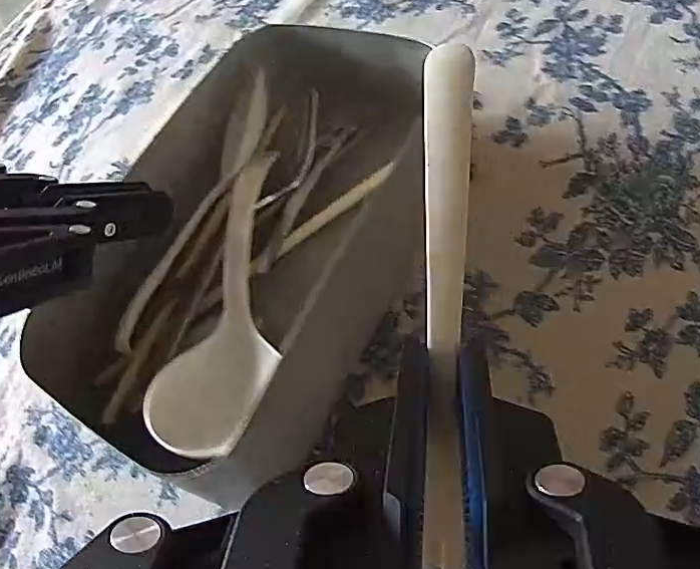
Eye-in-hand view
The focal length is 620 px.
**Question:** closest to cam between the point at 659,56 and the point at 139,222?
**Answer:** That would be the point at 139,222.

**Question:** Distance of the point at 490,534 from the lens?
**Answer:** I'd estimate 7.5 cm.

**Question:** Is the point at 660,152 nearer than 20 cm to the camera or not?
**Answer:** no

